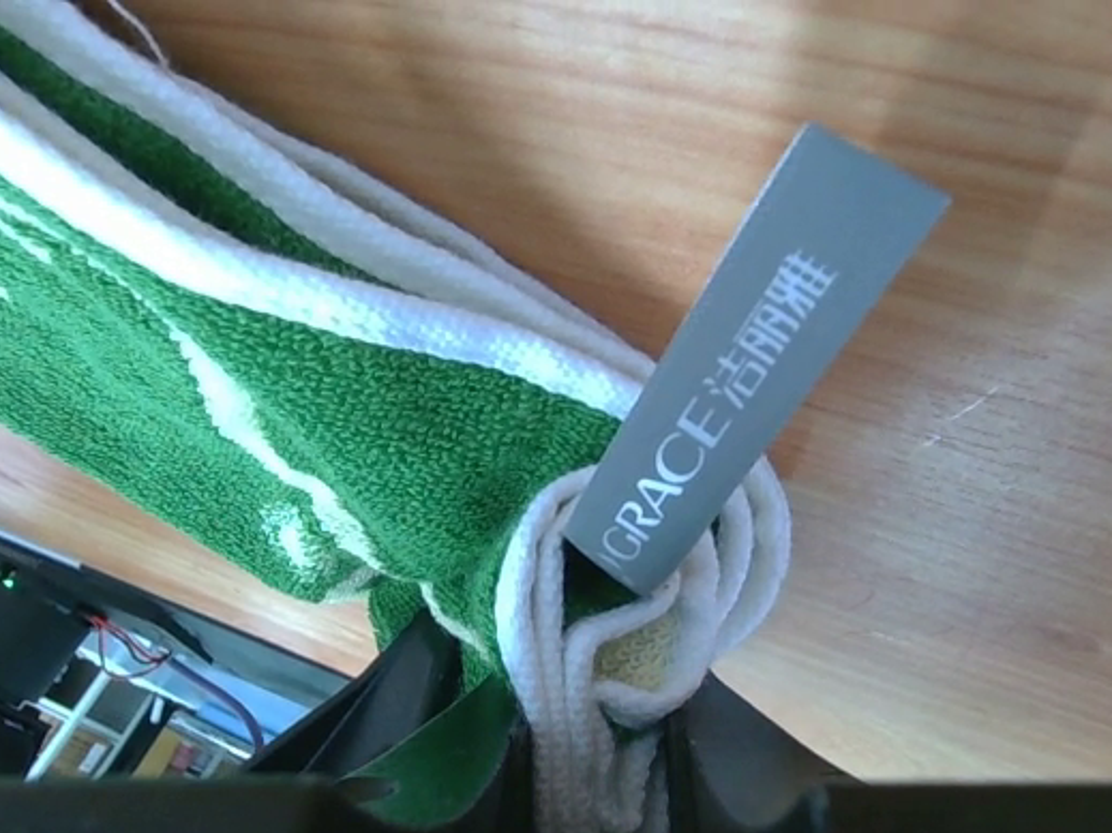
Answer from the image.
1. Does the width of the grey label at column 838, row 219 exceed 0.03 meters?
No.
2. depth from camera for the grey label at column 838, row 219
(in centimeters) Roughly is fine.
7 centimeters.
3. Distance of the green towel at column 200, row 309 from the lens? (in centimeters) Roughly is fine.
9 centimeters.
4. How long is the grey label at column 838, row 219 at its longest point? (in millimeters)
51 millimeters.
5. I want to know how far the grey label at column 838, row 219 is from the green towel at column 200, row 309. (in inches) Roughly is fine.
3 inches.
